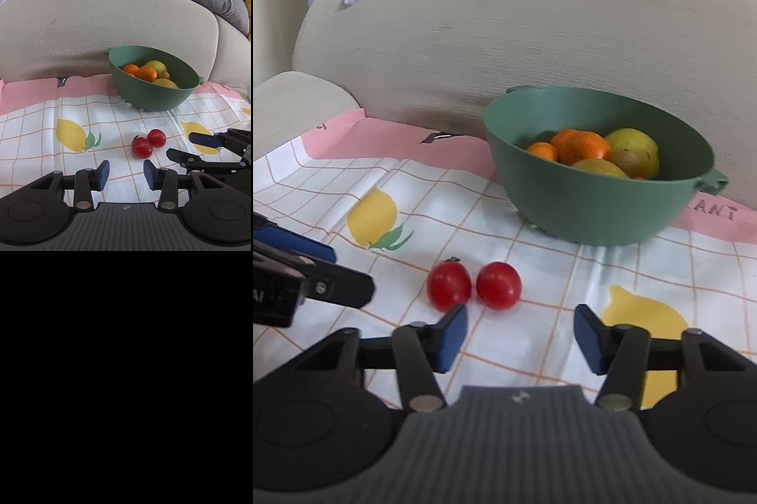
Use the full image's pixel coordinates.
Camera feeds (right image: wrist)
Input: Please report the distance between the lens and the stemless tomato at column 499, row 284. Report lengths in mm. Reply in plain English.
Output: In camera coordinates, the stemless tomato at column 499, row 284 has a depth of 199 millimeters.
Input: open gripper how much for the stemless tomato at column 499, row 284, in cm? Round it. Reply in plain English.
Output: For the stemless tomato at column 499, row 284, the width is 3 centimeters.
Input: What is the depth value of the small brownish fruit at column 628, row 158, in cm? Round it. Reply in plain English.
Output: Looking through the camera, the small brownish fruit at column 628, row 158 is about 25 centimeters away.
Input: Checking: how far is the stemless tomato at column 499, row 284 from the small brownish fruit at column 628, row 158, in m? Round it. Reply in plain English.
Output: The small brownish fruit at column 628, row 158 lies at a distance from the stemless tomato at column 499, row 284 of about 0.15 meters.
